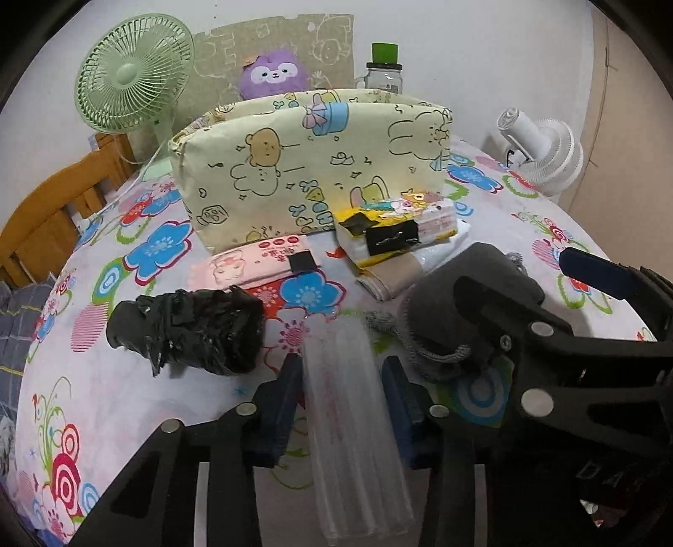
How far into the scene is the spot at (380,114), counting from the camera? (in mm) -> About 131 millimeters.
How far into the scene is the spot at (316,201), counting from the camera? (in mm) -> About 170 millimeters.
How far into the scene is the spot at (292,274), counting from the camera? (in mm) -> About 165 millimeters.
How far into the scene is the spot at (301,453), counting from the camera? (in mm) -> About 101 millimeters.
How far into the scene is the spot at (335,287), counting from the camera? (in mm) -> About 163 millimeters.
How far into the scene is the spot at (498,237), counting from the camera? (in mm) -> About 196 millimeters.
